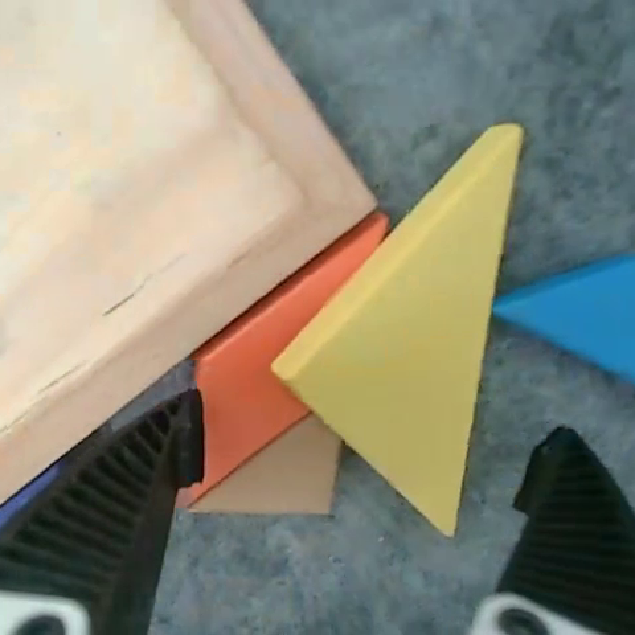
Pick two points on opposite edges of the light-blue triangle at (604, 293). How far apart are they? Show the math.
Real size ~ 2.4 cm
Edges: (575, 353), (623, 256)
Apparent size = sqrt((623 - 575)**2 + (353 - 256)**2) = 108 px
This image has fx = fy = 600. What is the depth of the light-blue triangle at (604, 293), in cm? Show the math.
Depth = focal length * real size / apparent size = 600 * 2.4 / 108 = 13.3 cm
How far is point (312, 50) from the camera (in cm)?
12.3
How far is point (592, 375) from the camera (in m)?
0.146
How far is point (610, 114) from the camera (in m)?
0.130
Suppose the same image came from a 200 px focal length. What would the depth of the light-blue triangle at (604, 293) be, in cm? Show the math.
Depth = focal length * real size / apparent size = 200 * 2.4 / 108 = 4.4 cm
